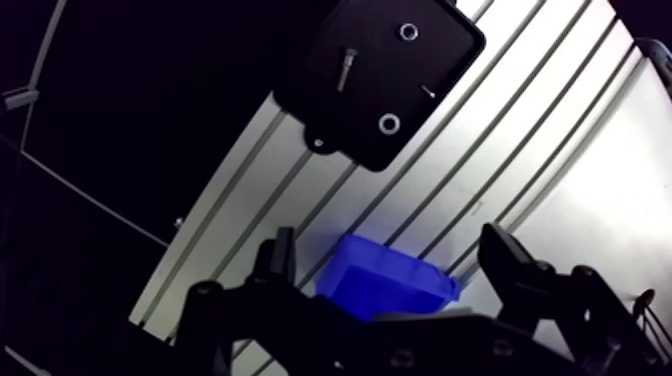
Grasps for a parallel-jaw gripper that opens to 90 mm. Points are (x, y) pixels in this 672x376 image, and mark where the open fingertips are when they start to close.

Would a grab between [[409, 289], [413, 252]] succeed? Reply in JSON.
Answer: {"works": true}

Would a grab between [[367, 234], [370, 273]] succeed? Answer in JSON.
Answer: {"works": true}

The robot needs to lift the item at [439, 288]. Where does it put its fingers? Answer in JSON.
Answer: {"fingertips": [[393, 284], [394, 242]]}

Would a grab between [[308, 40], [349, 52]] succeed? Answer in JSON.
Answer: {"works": false, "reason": "finger_hits_object"}

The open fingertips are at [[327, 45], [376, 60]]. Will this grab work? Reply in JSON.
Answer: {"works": true}

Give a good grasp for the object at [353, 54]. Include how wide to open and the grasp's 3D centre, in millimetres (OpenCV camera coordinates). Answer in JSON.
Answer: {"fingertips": [[330, 63], [359, 75]], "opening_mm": 33, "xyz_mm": [25, -129, 390]}

